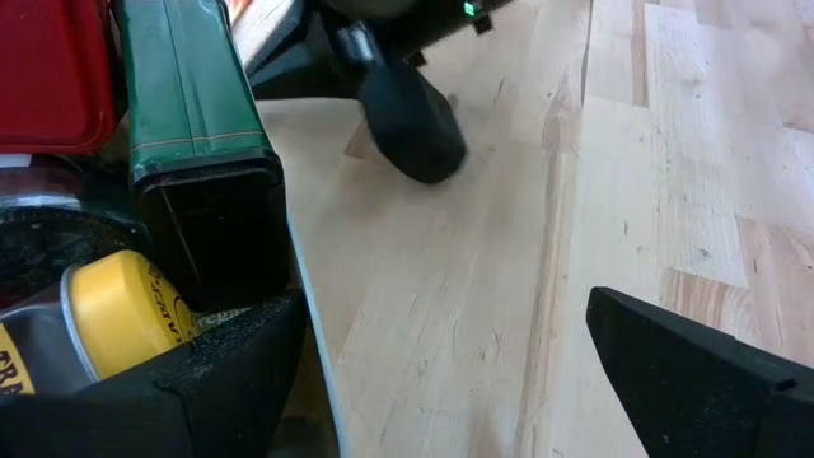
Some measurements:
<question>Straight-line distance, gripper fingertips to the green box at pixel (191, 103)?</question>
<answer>7.6 cm</answer>
